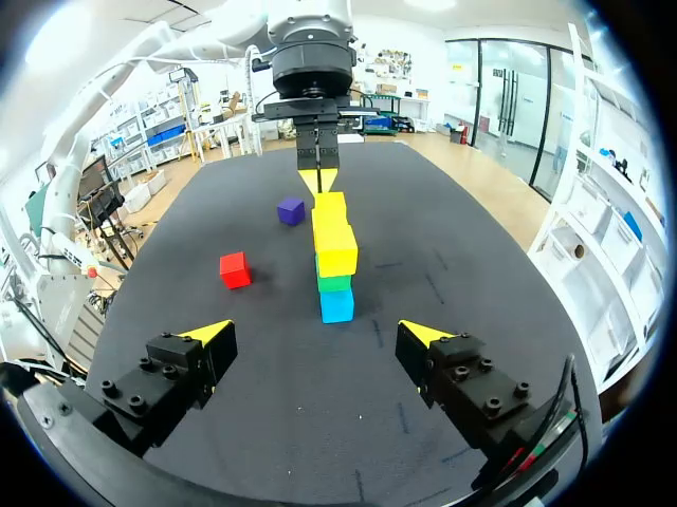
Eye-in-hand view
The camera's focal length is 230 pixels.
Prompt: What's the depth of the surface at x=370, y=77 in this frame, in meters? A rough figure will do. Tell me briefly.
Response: 3.38 metres.

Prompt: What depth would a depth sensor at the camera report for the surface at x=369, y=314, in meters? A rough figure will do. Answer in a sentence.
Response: It's 0.22 metres away.

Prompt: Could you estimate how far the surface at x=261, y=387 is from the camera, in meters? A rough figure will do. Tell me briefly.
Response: About 0.17 metres.

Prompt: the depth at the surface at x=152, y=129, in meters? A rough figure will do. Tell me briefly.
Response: 3.07 metres, roughly.

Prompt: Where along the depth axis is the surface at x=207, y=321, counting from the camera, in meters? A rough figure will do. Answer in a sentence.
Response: That's 0.22 metres.

